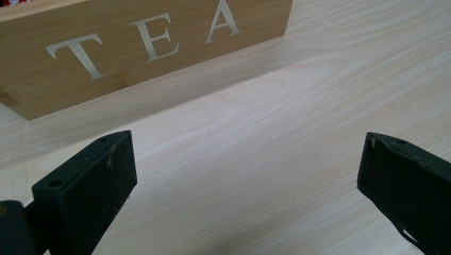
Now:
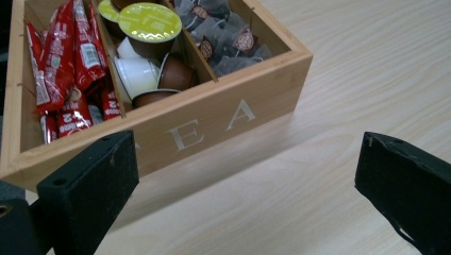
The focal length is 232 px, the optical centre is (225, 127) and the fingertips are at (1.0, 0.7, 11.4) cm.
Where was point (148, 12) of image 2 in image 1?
out of view
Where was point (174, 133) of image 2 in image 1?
[142, 29]
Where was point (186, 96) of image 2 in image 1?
out of view
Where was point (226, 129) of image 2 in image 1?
[204, 41]
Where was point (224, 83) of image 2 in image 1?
out of view
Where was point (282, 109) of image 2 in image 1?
[270, 28]
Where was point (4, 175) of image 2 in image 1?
out of view
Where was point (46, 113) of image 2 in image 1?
out of view
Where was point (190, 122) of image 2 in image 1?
[161, 17]
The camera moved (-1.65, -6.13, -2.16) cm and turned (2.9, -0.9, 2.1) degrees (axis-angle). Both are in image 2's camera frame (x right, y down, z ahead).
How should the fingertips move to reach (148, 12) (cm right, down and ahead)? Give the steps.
Match in image 1: out of view, so can't triangulate
Estimated depth ≈ 20.6 cm
Right of the camera ≈ -6.9 cm
Down from the camera ≈ -10.4 cm
From the fingertips = (right, down, depth) − fingertips = (-6.9, -10.4, 20.6) − (1.0, 0.7, 11.4) = (-7.9, -11.1, 9.2) cm
Between the fingers? no
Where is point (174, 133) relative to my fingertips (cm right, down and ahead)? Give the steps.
Match in image 1: (142, 29)
Lens distortion: small
Without the rotation = (142, 29) rotated by (-2.9, 0.9, -2.1) degrees = (144, 46)
Parallax in y = 46 − 133 = -87 px
Pixels from centre = 46 − 127 = -81 px
Depth = (focal length × move down − pixels from centre × move ahead) / parallax = (232 × (-6.13) − (-81) × (-2.16)) / (-87) = (-1422.16 − 174.96) / (-87) = -1597.12 / (-87) = 18.4 cm
Right of the camera = (x − centre x) × depth / focal length = (174 − 225) × 18.4 / 232 = -4.0 cm
Down from the camera = (y − centre y) × depth / focal length = (133 − 127) × 18.4 / 232 = 0.5 cm
From the fingertips = (right, down, depth) − fingertips = (-4.0, 0.5, 18.4) − (1.0, 0.7, 11.4) = (-5.0, -0.2, 7.0) cm
Between the fingers? no
